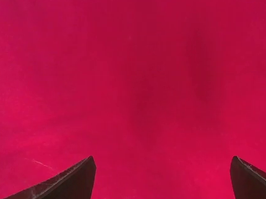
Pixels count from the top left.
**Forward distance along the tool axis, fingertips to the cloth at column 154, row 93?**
Roughly 8.6cm.

